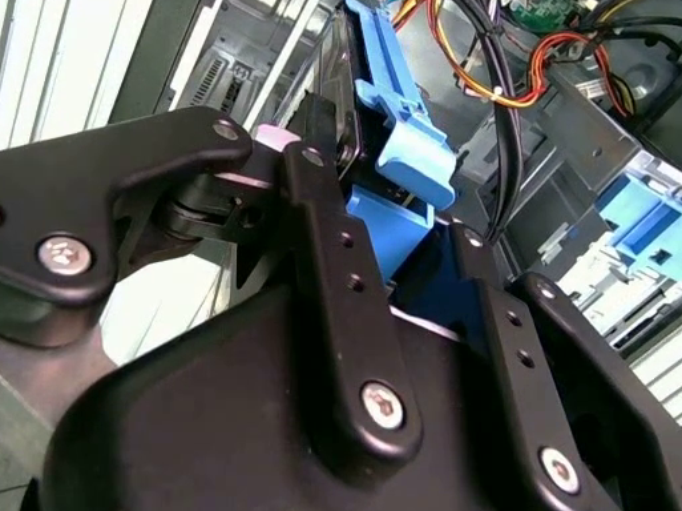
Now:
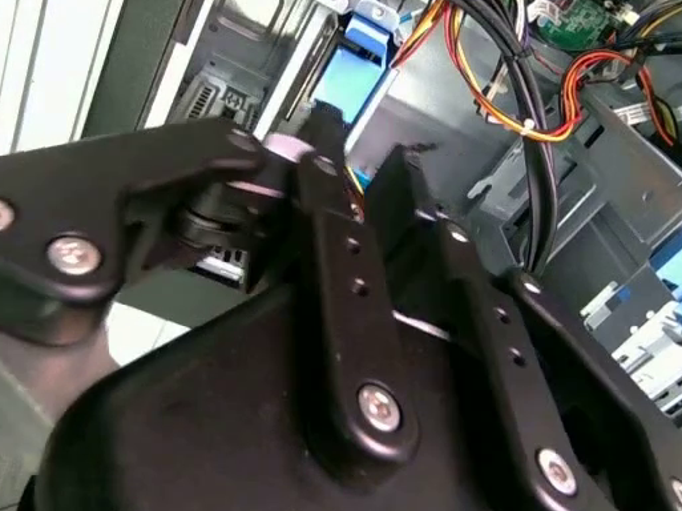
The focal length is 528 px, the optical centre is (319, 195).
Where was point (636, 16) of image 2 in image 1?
[595, 3]
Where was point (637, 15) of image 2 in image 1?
[596, 2]
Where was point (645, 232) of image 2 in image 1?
[593, 181]
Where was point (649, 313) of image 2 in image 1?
[591, 244]
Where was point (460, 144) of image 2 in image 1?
[444, 117]
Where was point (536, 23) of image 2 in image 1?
[509, 7]
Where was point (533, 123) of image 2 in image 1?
[502, 90]
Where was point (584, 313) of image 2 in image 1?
[541, 252]
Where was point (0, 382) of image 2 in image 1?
on the gripper
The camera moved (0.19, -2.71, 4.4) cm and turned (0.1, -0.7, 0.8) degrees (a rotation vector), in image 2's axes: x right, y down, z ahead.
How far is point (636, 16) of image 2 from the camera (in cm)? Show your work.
In image 1: (595, 3)
Lens distortion: small
With the camera's turn undone = (595, 3) rotated by (-0.1, 0.7, -0.8) degrees = (600, -1)
Disparity in x = 600 - 636 = -36 px
Pixels from centre = 600 - 319 = 281 px
Depth = (focal length * move right - pixels from centre * move ahead) / disparity = (528 * 0.19 - 281 * 4.4) / (-36) = (100.32 - 1236.4) / (-36) = -1136.08 / (-36) = 31.6 cm
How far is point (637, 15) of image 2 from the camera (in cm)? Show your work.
In image 1: (596, 2)
Lens distortion: small
With the camera's turn undone = (596, 2) rotated by (-0.1, 0.7, -0.8) degrees = (601, -2)
Disparity in x = 601 - 637 = -36 px
Pixels from centre = 601 - 319 = 282 px
Depth = (focal length * move right - pixels from centre * move ahead) / disparity = (528 * 0.19 - 282 * 4.4) / (-36) = (100.32 - 1240.8) / (-36) = -1140.48 / (-36) = 31.7 cm
